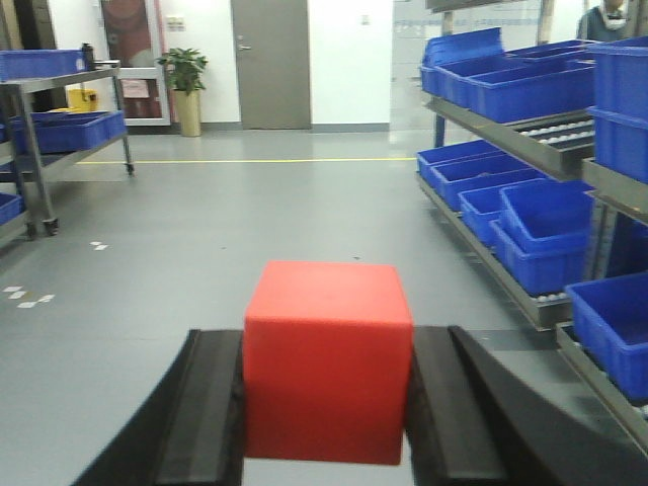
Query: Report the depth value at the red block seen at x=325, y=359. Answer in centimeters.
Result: 10.4 cm
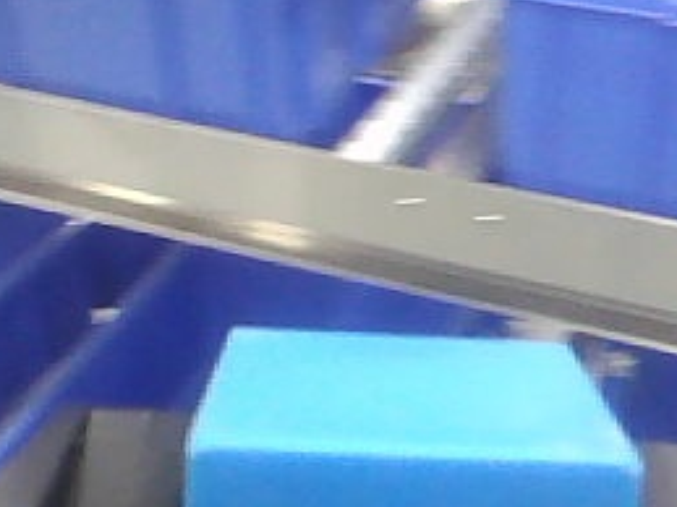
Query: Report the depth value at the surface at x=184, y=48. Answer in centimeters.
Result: 86.2 cm
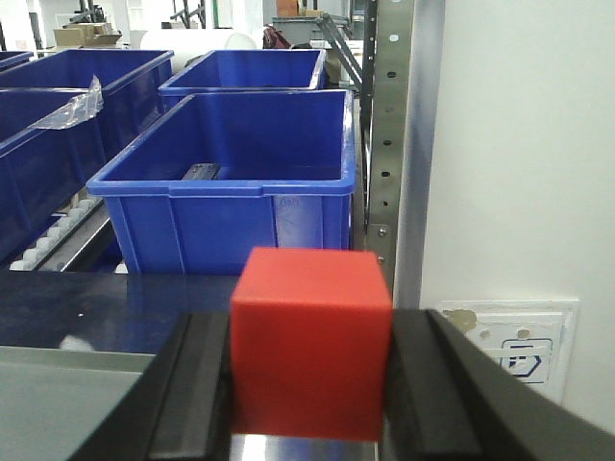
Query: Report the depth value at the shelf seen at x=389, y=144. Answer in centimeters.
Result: 71.1 cm
